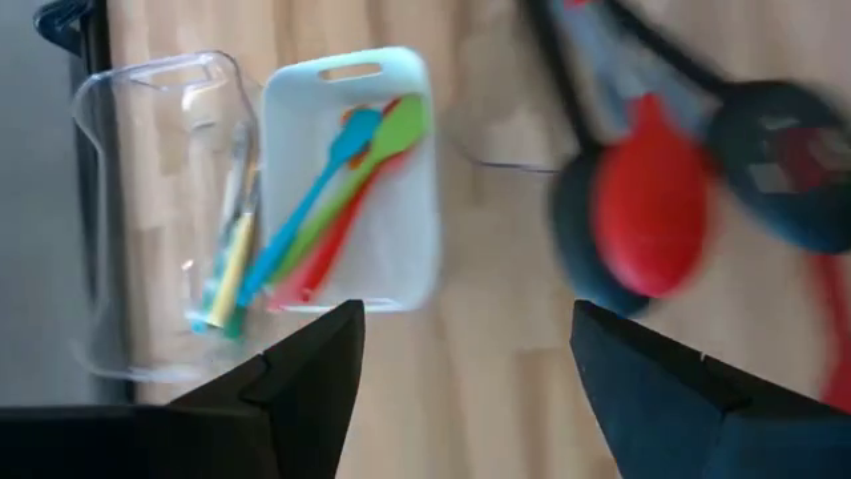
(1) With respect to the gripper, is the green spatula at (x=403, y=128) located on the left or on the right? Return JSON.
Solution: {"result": "left"}
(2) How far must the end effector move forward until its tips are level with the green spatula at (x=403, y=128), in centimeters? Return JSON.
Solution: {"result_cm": 28.3}
